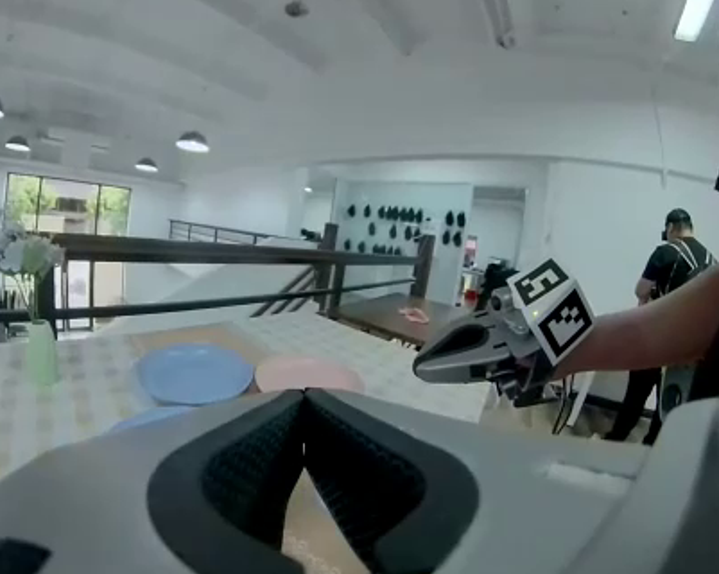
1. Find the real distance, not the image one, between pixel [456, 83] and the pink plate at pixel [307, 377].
About 332.7 cm
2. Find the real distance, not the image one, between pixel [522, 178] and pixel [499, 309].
About 441.4 cm
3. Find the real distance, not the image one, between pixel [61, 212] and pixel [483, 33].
About 710.3 cm
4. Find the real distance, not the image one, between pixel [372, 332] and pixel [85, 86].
About 518.4 cm
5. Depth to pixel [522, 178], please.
About 370.8 cm
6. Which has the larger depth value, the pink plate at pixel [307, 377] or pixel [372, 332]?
Pixel [372, 332]
